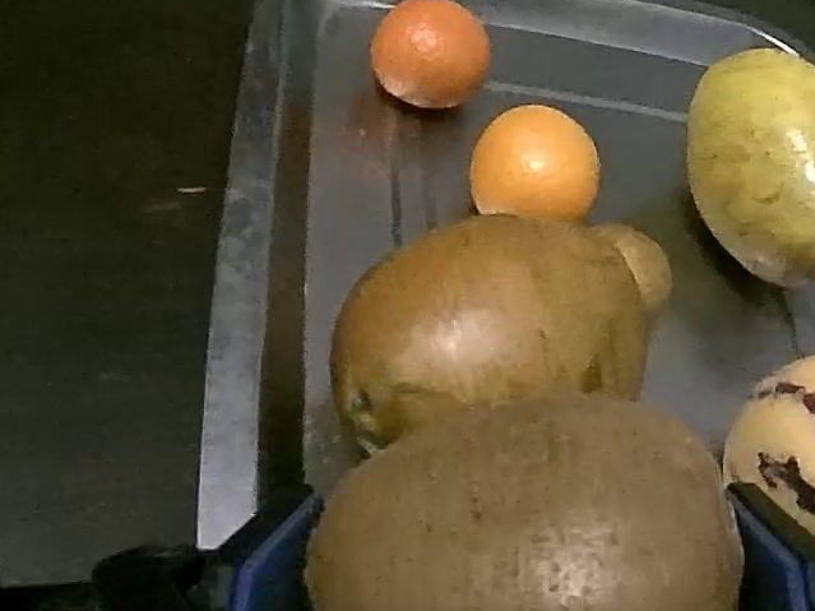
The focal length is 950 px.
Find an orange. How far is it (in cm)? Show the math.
Position in the image: (535, 160)
Edge pixels: (472, 155), (598, 166)
Size in pixels = sqrt((598 - 472)**2 + (166 - 155)**2) = 126 px
Physical size ~ 3.1 cm
Depth = focal length * physical size / size in pixels = 950 * 3.1 / 126 = 23.4 cm
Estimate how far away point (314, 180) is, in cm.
24.3
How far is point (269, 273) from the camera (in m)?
0.200
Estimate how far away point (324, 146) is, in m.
0.251
